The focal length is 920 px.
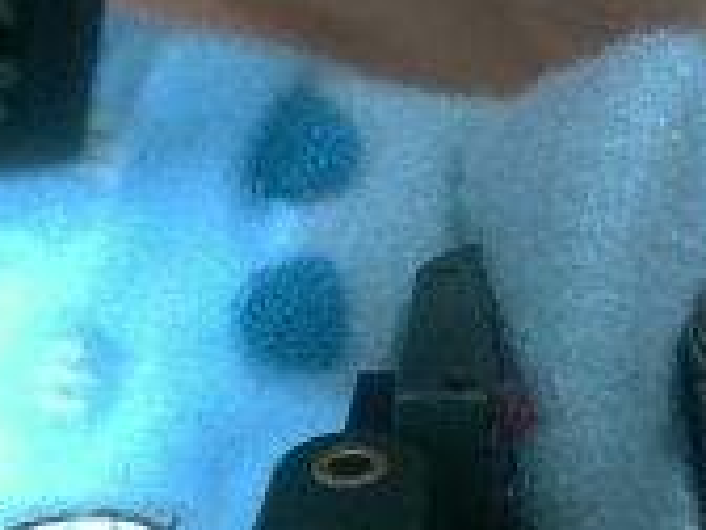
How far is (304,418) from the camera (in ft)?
0.328

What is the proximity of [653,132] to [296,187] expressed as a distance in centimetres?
3.9

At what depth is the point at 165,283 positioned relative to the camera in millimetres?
101

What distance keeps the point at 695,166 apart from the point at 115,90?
0.198ft

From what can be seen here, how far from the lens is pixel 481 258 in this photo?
95mm

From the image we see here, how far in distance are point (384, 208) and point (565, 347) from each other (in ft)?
0.090

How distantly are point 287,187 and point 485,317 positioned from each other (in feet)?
0.094

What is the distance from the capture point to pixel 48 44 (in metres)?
0.091

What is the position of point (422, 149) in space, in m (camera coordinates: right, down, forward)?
(0.008, -0.013, 0.101)

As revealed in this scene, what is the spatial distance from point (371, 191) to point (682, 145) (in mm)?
33

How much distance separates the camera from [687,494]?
7.7cm

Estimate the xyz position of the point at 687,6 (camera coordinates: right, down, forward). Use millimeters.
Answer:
(42, -33, 112)

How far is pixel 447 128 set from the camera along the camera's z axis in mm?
102

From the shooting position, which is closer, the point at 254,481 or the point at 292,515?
the point at 292,515

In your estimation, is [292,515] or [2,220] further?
[2,220]

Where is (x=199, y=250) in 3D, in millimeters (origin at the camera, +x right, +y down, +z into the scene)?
(-16, -2, 102)

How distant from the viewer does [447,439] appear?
7.3cm

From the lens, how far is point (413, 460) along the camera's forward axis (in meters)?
0.070

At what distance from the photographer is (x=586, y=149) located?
0.287 ft
